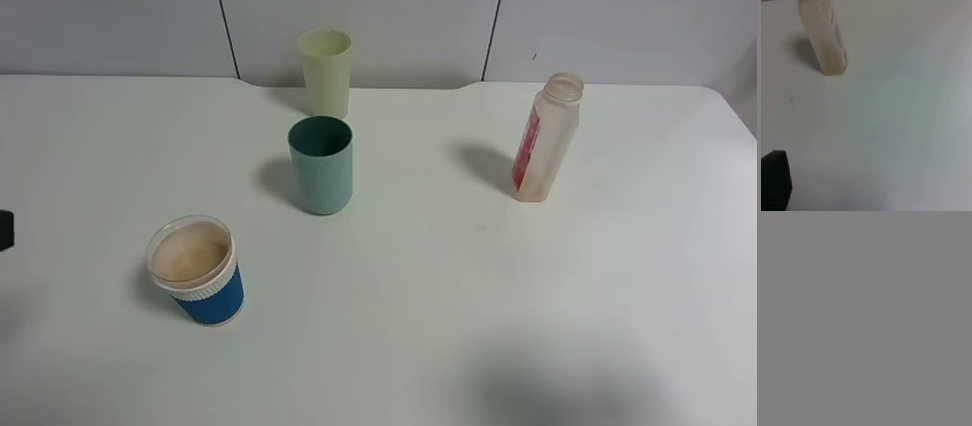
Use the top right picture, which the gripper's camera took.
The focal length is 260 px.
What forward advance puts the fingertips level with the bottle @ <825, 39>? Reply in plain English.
The bottle @ <825, 39> lies ahead of the gripper tips, along the gripper axis, by 352 millimeters.

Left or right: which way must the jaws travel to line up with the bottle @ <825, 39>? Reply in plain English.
To center on the bottle @ <825, 39>, the arm must translate left.

